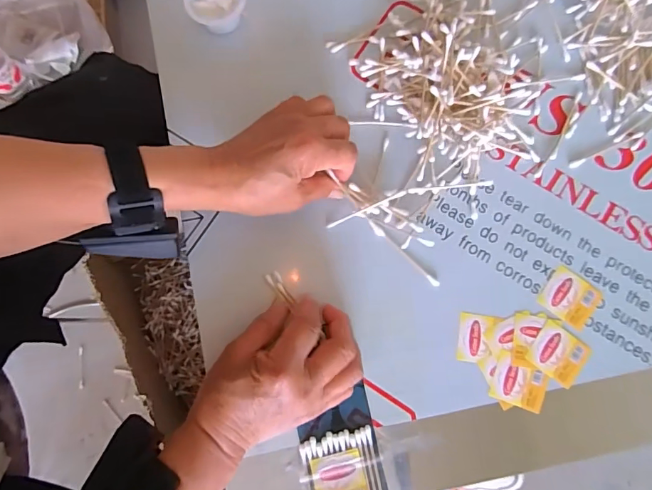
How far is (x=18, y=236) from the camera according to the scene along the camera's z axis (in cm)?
28.7

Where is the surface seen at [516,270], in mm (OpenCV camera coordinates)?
(163, 22, 386)

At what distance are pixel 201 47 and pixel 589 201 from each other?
0.387m

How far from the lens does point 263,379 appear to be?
1.011 feet

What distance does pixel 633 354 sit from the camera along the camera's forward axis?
374 millimetres

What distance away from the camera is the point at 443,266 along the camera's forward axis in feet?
1.271

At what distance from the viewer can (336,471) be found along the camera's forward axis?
0.352 metres

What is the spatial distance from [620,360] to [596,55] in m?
0.272

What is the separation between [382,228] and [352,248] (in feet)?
0.100

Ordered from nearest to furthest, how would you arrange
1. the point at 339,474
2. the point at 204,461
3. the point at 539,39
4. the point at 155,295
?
the point at 204,461 < the point at 339,474 < the point at 539,39 < the point at 155,295

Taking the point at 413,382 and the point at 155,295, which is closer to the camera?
the point at 413,382

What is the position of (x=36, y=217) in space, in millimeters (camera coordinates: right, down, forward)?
(-182, -17, 284)

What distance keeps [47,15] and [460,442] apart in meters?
1.018

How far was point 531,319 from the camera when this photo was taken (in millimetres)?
378

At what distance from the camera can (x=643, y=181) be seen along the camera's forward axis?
15.72 inches

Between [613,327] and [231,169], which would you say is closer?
[231,169]

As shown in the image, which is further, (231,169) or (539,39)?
(539,39)

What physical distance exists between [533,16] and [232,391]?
419 mm

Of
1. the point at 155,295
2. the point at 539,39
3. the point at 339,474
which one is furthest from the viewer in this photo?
the point at 155,295

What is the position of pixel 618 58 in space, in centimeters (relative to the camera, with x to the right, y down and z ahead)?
(26.4, -16.8, 40.8)

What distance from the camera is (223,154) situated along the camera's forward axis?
33.2cm

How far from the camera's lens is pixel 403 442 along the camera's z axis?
14.23 inches

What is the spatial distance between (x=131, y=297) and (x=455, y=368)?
60.6 cm
